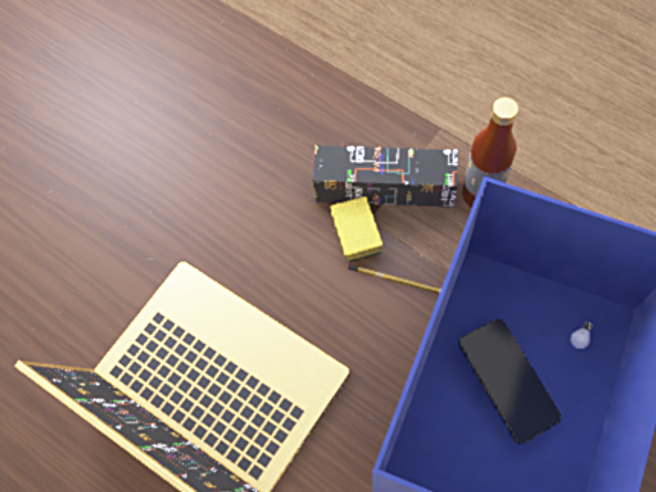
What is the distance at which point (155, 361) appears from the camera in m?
1.080

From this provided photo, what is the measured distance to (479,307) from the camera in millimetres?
1097

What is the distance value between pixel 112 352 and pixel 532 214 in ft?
2.009

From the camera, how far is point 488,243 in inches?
42.66

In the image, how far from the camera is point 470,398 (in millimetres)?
1045

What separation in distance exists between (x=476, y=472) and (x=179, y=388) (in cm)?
41.9

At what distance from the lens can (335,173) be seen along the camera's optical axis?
44.20 inches

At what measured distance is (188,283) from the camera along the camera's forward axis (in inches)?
44.37

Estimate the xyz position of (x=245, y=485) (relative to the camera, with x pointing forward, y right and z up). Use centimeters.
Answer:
(98.2, -10.6, -30.9)

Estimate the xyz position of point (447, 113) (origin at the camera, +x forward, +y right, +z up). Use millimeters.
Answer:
(2284, 357, 396)

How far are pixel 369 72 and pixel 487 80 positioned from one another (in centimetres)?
36.0

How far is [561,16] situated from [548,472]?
179.7cm

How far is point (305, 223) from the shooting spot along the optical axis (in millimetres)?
1170

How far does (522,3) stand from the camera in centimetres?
243.5
